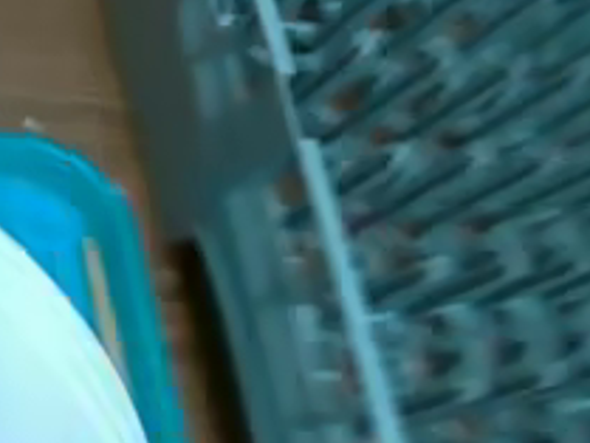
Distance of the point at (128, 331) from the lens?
38.7cm
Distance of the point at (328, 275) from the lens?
35.4cm
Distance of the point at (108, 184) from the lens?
41.2cm
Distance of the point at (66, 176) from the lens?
40.5cm
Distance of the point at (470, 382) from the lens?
48.1cm
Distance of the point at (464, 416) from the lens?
47.1cm
